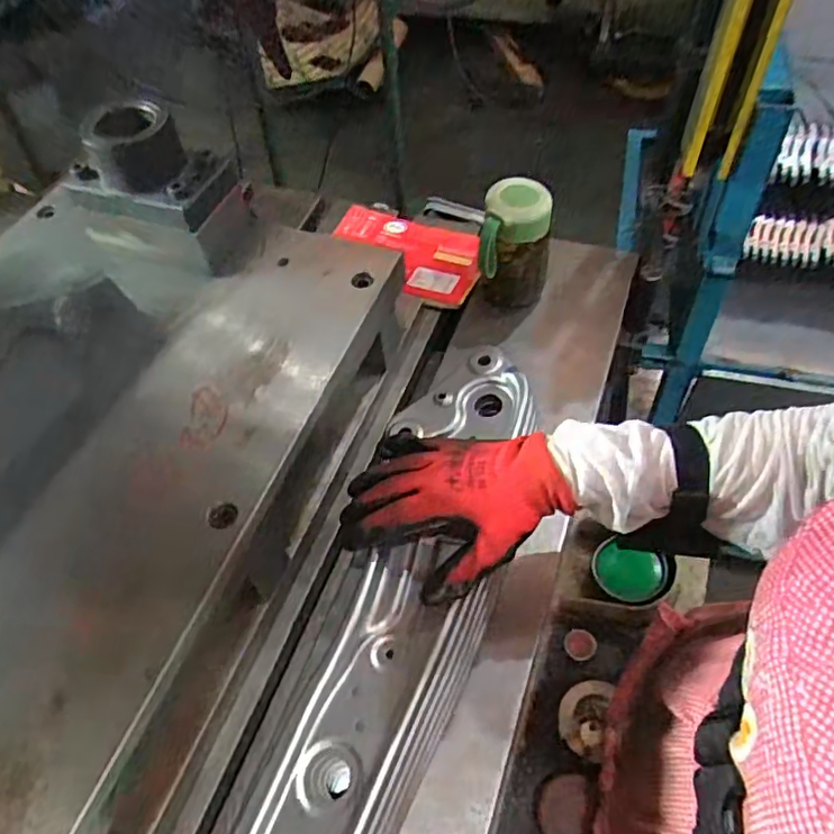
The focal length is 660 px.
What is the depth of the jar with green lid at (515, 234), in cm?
66.9
